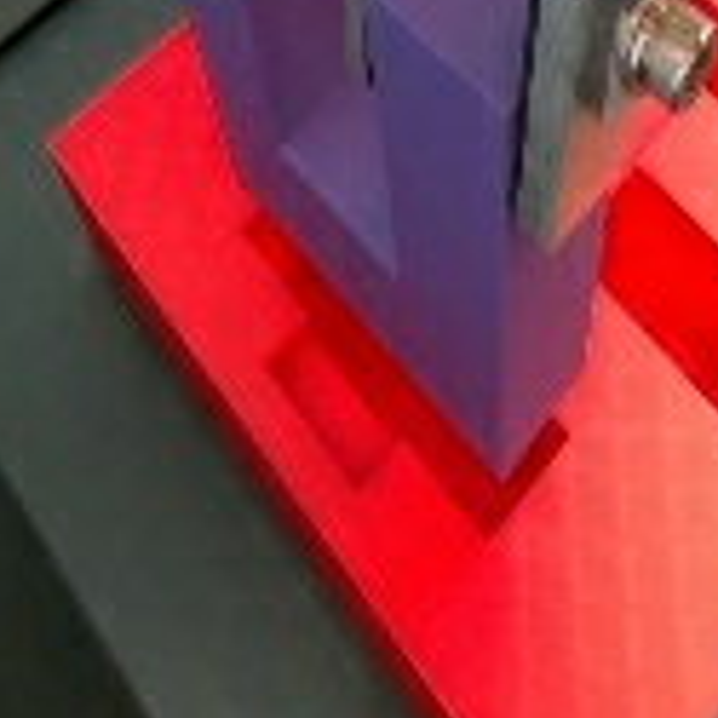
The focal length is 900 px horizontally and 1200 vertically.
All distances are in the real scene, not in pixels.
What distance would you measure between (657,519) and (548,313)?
86 millimetres

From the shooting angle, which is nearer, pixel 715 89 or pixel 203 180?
pixel 203 180

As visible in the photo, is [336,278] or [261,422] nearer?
[336,278]

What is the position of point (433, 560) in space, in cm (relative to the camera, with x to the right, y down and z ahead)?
(2.0, 3.9, 23.8)

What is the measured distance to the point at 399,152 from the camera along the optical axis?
0.155 meters

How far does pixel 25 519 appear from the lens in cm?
30.4

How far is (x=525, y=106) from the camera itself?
0.413 feet

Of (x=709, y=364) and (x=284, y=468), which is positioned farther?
(x=709, y=364)

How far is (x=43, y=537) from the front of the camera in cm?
30.4

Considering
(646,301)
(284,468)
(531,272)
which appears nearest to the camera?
(531,272)

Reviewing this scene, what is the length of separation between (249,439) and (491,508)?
0.078m

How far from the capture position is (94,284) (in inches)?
13.18

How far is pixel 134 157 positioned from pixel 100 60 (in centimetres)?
10.2

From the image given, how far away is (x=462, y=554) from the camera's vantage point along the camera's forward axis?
0.783 feet

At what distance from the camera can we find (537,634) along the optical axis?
0.756 ft

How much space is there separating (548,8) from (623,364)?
158 millimetres

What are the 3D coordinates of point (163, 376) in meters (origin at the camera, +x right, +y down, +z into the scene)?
(-0.068, 0.004, 0.321)

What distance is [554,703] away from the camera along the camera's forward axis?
0.224m

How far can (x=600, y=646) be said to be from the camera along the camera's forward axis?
0.749 feet

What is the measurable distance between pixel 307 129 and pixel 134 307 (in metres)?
0.134

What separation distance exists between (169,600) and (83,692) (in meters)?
0.037

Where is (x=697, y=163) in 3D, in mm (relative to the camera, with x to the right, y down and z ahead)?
(107, -46, 275)

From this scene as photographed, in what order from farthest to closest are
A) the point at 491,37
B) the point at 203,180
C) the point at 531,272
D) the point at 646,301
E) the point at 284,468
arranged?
the point at 646,301 → the point at 203,180 → the point at 284,468 → the point at 531,272 → the point at 491,37
